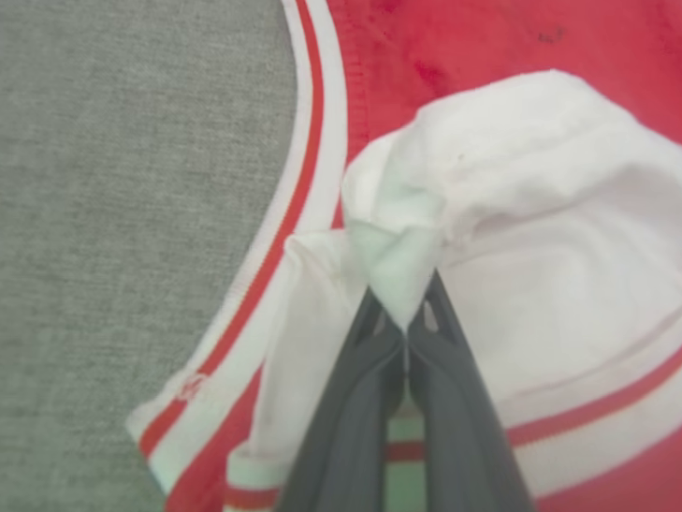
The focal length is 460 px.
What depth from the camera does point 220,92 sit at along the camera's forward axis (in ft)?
0.480

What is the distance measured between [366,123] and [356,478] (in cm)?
10.3

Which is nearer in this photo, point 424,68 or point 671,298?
point 671,298

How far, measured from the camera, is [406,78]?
0.478 ft

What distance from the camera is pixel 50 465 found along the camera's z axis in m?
0.099

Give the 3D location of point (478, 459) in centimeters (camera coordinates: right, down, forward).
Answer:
(1.8, 2.7, 6.0)

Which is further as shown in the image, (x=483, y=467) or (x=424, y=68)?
(x=424, y=68)

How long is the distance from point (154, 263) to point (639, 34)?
204 mm

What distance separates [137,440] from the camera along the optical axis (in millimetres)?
101

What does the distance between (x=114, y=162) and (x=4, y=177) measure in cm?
2.5

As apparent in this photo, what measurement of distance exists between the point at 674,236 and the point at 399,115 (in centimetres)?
9.1

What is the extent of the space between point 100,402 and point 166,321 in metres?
0.020

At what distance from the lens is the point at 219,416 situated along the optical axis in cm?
10.1

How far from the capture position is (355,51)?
149mm

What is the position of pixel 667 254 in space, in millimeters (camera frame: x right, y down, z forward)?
(96, 0, 121)

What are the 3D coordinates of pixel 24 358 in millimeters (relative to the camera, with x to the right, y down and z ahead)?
(-65, 21, 107)

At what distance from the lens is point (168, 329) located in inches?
4.40

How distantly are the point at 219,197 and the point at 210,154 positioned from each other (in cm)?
1.5

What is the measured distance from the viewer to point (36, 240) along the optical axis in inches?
4.70

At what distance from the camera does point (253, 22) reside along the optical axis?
16.3 centimetres

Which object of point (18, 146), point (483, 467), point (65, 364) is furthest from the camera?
point (18, 146)

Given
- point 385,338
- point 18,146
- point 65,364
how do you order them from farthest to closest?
1. point 18,146
2. point 65,364
3. point 385,338

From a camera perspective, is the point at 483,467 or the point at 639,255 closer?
the point at 483,467
